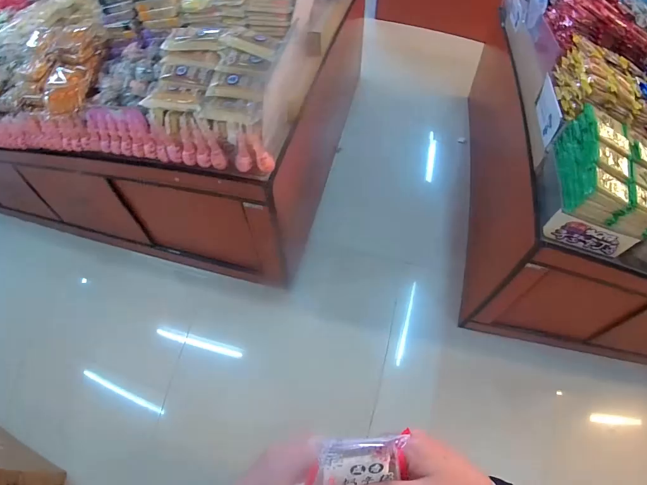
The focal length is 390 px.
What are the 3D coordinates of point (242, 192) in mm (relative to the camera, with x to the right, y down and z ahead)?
(-226, -142, 1067)

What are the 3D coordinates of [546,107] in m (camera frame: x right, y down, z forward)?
(0.703, -0.431, 1.025)

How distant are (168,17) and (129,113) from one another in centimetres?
29.1

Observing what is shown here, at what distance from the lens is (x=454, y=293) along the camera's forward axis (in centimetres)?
168.8

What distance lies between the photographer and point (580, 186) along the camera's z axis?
0.794 metres

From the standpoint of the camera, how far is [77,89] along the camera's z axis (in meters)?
0.883

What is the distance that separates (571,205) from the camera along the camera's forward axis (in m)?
0.816

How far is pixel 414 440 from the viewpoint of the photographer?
280 millimetres

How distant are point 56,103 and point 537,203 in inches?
56.69

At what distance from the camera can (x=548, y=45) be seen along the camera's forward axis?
1.038m

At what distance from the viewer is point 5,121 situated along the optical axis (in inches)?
39.38

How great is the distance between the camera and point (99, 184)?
1.350 meters

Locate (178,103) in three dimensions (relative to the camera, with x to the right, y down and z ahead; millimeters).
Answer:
(-341, -337, 838)

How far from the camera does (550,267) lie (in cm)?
103.7
